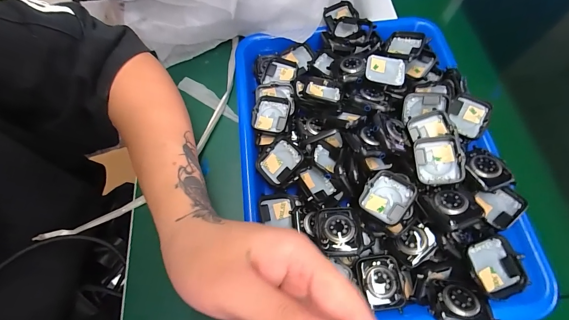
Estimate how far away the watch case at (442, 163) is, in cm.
25.6
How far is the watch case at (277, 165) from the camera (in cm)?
28.6
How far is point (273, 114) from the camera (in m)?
0.311
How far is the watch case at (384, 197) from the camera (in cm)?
25.2
